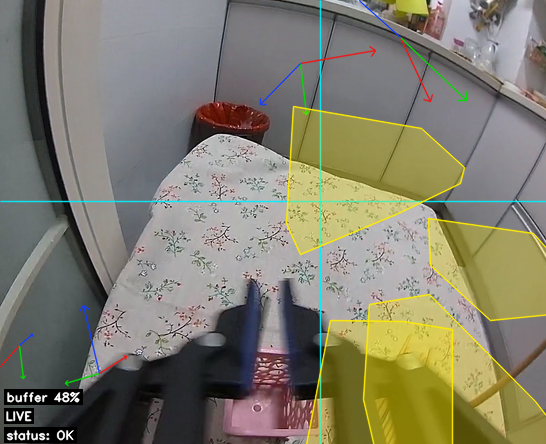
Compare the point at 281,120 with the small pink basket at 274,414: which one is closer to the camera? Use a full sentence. Of the two, the point at 281,120 and the small pink basket at 274,414, the one nearest the camera is the small pink basket at 274,414.
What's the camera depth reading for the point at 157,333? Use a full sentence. Judging by eye, the point at 157,333 is 0.281 m from the camera.
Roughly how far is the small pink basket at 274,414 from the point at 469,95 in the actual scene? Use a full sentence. The vector from the small pink basket at 274,414 to the point at 469,95 has a length of 1.264 m.
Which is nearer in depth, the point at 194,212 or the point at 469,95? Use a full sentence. Checking the point at 194,212 against the point at 469,95, the one with less depth is the point at 194,212.
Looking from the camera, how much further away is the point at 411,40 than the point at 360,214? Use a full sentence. Measured from the camera, the point at 411,40 sits behind the point at 360,214 by 0.197 m.
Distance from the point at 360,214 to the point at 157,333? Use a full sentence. The actual distance between the point at 157,333 and the point at 360,214 is close to 0.435 m.
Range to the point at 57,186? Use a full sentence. Seen from the camera, the point at 57,186 lies at a depth of 0.188 m.
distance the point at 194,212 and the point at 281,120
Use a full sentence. A string stretched from the point at 194,212 to the point at 281,120 would measure 0.747 m.
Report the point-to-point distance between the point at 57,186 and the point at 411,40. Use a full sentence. The direct distance between the point at 57,186 and the point at 411,40 works out to 1.111 m.
